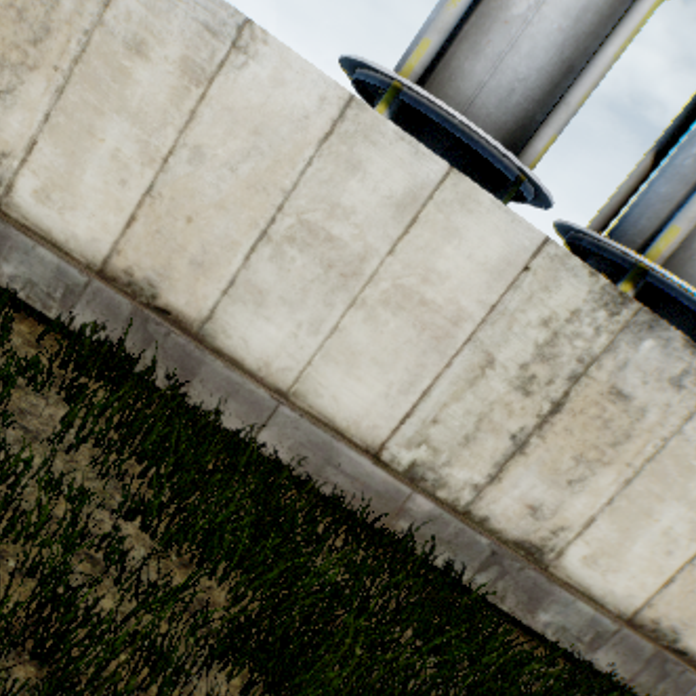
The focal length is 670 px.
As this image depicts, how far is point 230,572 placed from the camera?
16.7 ft

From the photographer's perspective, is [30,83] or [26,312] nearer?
[30,83]

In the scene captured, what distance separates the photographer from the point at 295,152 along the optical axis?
6.74 meters

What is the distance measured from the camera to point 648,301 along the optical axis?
14.2 metres

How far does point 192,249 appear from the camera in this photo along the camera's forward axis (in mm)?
6908

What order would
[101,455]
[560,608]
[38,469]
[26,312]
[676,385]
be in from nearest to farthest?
[38,469]
[101,455]
[26,312]
[676,385]
[560,608]

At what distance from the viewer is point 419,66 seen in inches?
483

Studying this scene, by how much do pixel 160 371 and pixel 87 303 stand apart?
107cm

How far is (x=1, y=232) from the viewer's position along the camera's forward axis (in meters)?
6.68

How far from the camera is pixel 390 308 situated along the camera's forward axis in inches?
284

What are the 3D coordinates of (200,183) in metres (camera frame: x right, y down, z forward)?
(-1.53, -1.67, 6.75)

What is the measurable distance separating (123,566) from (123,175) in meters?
4.06

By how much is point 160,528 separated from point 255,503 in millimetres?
1069

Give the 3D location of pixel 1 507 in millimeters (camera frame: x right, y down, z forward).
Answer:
(-2236, 1027, 4046)

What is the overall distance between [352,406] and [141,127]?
366cm

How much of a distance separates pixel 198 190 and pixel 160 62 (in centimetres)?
125

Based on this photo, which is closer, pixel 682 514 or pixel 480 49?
pixel 682 514

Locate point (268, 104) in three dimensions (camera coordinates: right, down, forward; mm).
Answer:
(-819, -2386, 6602)

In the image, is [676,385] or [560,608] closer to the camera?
[676,385]

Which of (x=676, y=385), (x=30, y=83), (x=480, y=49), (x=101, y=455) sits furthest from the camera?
(x=480, y=49)

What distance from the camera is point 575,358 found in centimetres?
750

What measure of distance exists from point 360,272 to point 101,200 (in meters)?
2.78

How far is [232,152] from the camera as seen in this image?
263 inches
